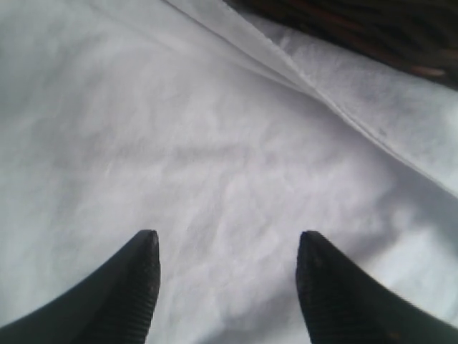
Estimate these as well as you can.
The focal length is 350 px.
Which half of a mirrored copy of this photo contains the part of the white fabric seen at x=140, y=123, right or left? right
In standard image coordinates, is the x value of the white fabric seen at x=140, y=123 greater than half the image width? no
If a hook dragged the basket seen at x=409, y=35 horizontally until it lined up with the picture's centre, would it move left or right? left
